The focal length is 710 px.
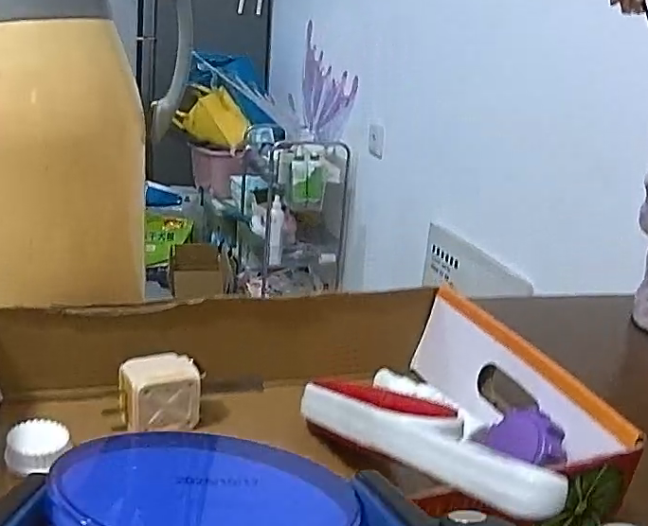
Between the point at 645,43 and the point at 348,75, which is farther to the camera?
the point at 348,75

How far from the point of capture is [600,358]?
601 mm

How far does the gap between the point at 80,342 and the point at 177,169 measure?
8.772 feet

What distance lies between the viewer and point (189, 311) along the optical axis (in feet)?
1.486

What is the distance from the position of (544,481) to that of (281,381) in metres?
0.275

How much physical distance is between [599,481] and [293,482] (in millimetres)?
230

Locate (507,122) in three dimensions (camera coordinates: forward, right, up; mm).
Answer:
(1371, 371, 281)

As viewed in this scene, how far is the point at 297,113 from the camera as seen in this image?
2.621 meters

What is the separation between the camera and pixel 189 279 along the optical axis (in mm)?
2173

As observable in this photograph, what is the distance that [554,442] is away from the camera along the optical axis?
1.203 feet

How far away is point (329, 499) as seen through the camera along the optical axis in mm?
137

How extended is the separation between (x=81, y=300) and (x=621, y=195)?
35.35 inches

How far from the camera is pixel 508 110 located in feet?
4.471

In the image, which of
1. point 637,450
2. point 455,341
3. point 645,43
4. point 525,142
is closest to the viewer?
point 637,450

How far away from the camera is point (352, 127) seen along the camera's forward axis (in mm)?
2130

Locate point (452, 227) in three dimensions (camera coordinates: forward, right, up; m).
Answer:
(1.591, 0.292, 0.082)

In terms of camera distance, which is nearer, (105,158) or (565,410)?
(565,410)

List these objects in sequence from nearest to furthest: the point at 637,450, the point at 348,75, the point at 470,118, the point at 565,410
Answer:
the point at 637,450, the point at 565,410, the point at 470,118, the point at 348,75

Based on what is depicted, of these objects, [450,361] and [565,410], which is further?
[450,361]

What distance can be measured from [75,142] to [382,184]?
154.6 centimetres

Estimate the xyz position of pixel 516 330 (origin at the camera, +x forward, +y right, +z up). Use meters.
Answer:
(0.646, 0.182, -0.061)

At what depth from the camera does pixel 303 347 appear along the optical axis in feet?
1.612

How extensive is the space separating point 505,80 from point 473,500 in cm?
121.9
